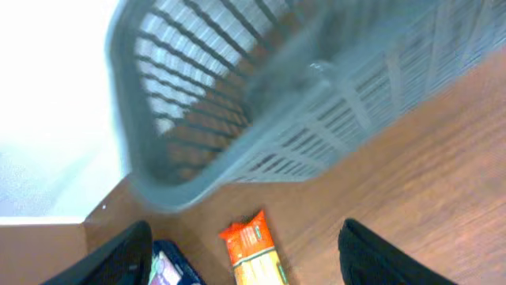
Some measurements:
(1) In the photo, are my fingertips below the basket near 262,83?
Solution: Yes.
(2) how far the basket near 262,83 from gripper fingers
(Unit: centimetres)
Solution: 40.8 centimetres away.
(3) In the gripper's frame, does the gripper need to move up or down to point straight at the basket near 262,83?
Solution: It's down in the gripper's frame.
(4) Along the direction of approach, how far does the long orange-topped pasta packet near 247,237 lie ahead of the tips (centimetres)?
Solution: Close to 23.7 centimetres.
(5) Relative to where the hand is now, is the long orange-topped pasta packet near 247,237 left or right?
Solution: Left for the long orange-topped pasta packet near 247,237.
